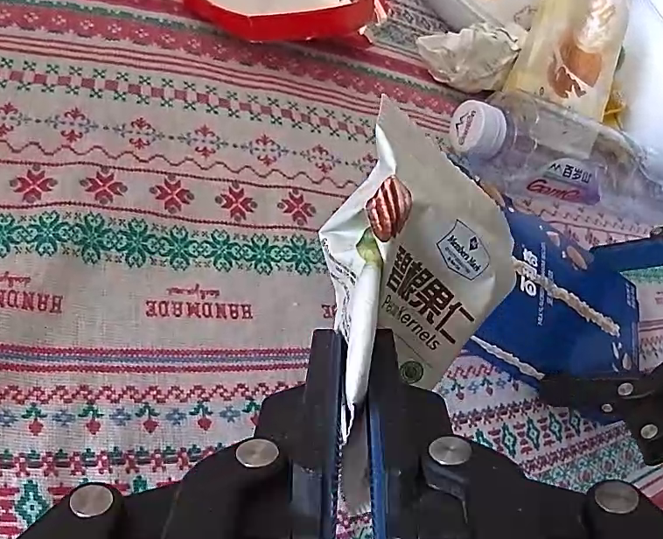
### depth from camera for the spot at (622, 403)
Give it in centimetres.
20.5 cm

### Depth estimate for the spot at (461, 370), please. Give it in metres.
0.241 m

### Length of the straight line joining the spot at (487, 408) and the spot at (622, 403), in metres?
0.062 m

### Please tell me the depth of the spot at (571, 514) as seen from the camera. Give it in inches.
2.5 in

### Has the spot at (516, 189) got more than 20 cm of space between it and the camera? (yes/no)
yes

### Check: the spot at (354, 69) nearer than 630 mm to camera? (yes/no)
yes

